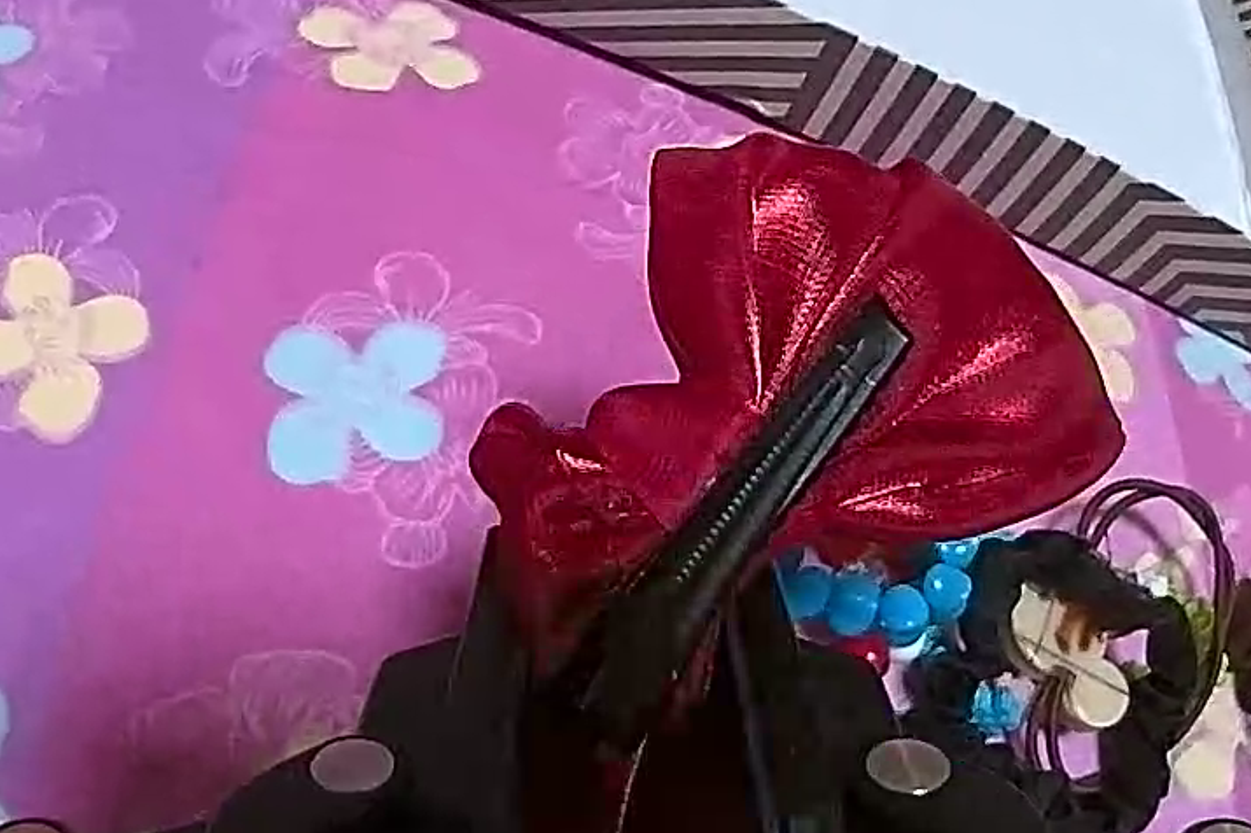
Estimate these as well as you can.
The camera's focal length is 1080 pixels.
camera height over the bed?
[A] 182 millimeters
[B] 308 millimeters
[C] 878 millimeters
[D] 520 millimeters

A

